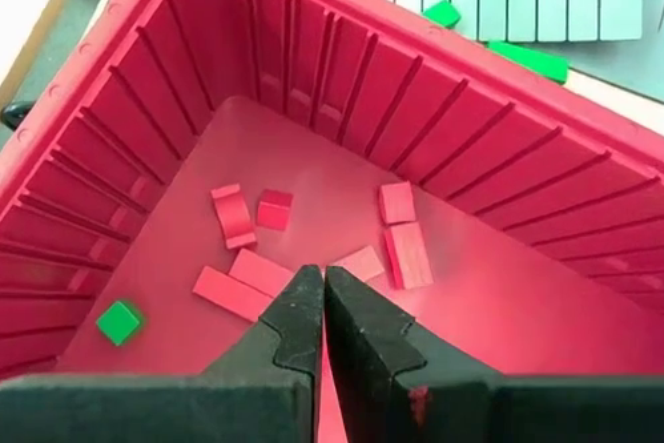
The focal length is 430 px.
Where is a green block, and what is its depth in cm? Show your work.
Position in the image: (547, 64)
Edges: (493, 41), (568, 72)
Span in pixels = sqrt((568 - 493)**2 + (72 - 41)**2) = 81 px
True span ~ 8.8 cm
Distance from the camera = focal length * true span / span in pixels = 430 * 8.8 / 81 = 46.7 cm
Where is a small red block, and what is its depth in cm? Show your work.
Position in the image: (395, 192)
Edges: (393, 184), (399, 222)
Span in pixels = sqrt((399 - 393)**2 + (222 - 184)**2) = 38 px
True span ~ 3.8 cm
Distance from the camera = focal length * true span / span in pixels = 430 * 3.8 / 38 = 43.0 cm
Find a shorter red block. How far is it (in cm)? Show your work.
Position in the image: (405, 240)
Edges: (400, 224), (415, 286)
Span in pixels = sqrt((415 - 400)**2 + (286 - 224)**2) = 64 px
True span ~ 6.2 cm
Distance from the camera = focal length * true span / span in pixels = 430 * 6.2 / 64 = 41.7 cm
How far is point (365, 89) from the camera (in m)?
0.345
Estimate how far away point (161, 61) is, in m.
0.314
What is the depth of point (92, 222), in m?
0.355
